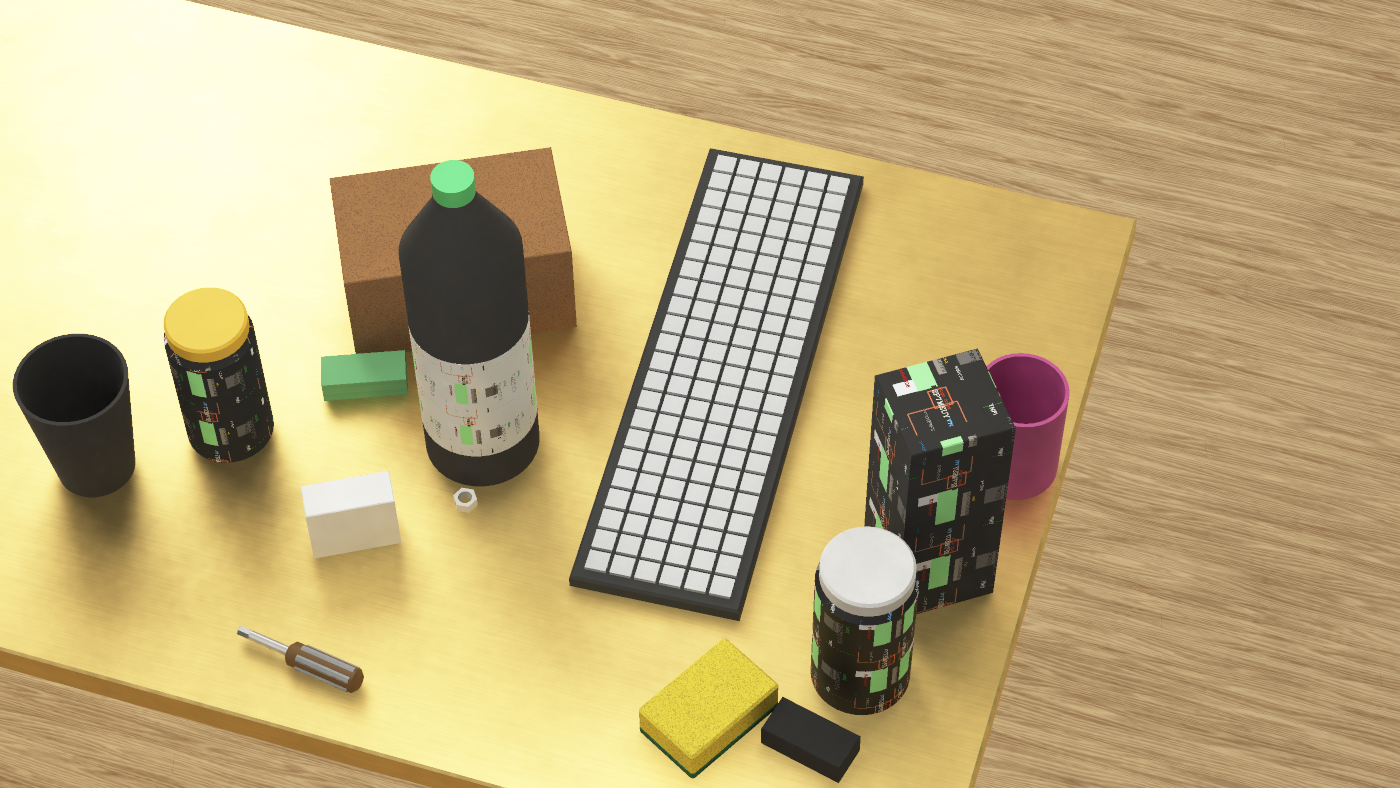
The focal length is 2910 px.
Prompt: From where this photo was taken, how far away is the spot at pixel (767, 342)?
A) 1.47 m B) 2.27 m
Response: B

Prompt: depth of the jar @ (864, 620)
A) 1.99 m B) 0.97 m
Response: A

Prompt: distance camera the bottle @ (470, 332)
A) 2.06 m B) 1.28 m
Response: A

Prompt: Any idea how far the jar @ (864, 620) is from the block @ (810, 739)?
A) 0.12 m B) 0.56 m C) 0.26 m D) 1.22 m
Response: A

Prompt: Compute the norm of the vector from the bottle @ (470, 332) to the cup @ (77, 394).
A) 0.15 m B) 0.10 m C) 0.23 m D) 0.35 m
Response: D

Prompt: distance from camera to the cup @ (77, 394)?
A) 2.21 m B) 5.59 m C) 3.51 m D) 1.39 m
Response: A

